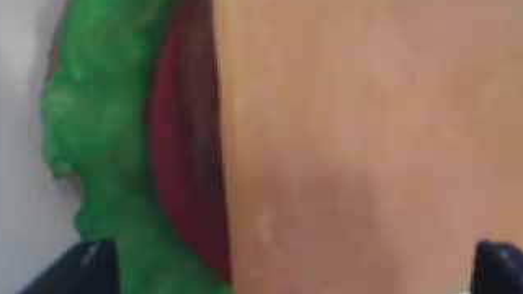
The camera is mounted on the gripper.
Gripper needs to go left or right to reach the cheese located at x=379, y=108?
From what I can see, right.
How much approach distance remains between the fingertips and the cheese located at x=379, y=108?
Roughly 3.0cm.
